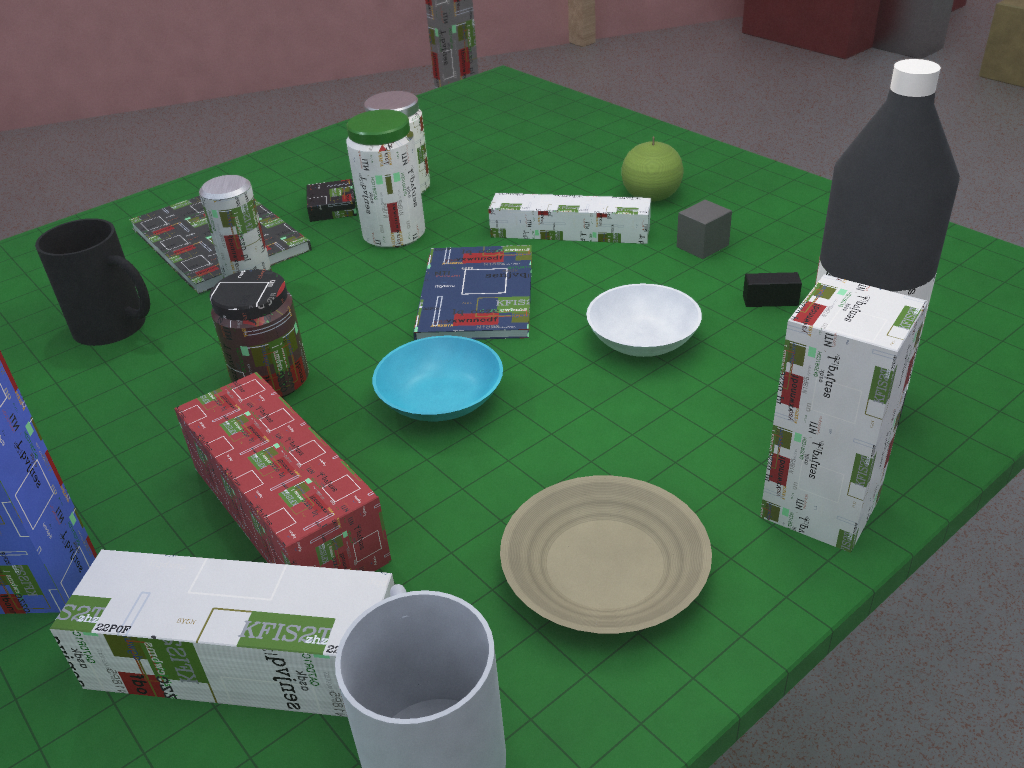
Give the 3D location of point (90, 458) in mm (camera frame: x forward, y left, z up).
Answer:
(859, 381, -67)

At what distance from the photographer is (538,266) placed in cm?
108.1

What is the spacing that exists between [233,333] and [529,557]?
0.347 m

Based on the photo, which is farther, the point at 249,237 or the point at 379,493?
the point at 249,237

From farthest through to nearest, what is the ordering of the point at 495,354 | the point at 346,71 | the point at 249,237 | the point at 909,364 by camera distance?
the point at 346,71, the point at 249,237, the point at 495,354, the point at 909,364

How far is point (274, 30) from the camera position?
3.352 metres

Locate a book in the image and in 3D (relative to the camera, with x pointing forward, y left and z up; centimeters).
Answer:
(476, 293), at (102.2, 3.8, 9.7)

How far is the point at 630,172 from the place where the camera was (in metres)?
1.156

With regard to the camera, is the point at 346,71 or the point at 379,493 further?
the point at 346,71

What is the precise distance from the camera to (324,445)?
0.745m

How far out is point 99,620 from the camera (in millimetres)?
623

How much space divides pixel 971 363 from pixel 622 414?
0.337 m

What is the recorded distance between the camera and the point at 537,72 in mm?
3447

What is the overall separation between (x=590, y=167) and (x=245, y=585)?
32.30 inches

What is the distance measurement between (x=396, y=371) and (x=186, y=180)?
0.601m

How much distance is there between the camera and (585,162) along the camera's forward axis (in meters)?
1.293

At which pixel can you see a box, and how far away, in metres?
[282,480], 0.715 metres

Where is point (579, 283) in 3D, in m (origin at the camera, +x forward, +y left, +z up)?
(1.047, -0.074, 0.111)

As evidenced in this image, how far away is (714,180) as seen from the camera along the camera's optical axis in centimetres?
122.7
